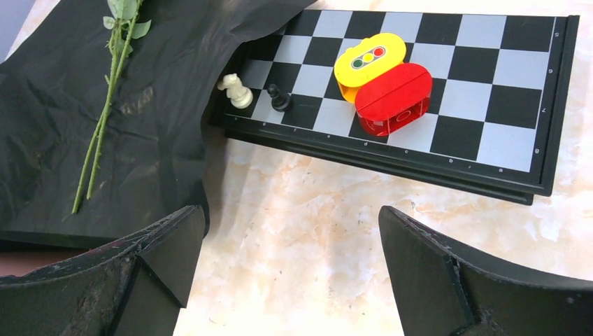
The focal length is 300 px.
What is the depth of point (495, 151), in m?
0.24
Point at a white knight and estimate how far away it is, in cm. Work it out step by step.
Position in the image: (240, 94)
Edge pixels: (223, 77), (248, 105)
Span in the image = sqrt((248 - 223)^2 + (105 - 77)^2) = 38 px
Actual span: about 4.0 cm
Distance from the camera = focal length * actual span / span in the image = 300 * 4.0 / 38 = 31.6 cm
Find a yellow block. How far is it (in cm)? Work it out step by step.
Position in the image: (369, 59)
Edge pixels: (338, 85), (398, 36)
Span in the image = sqrt((398 - 338)^2 + (85 - 36)^2) = 77 px
Actual span: about 6.7 cm
Distance from the camera = focal length * actual span / span in the image = 300 * 6.7 / 77 = 26.1 cm
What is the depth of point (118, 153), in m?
0.42
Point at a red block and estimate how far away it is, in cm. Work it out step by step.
Position in the image: (391, 103)
Edge pixels: (381, 75), (408, 123)
Span in the image = sqrt((408 - 381)^2 + (123 - 75)^2) = 55 px
Actual span: about 4.8 cm
Distance from the camera = focal length * actual span / span in the image = 300 * 4.8 / 55 = 26.2 cm
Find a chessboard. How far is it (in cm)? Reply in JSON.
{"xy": [478, 147], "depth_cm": 24.3}
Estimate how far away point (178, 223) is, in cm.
11.6
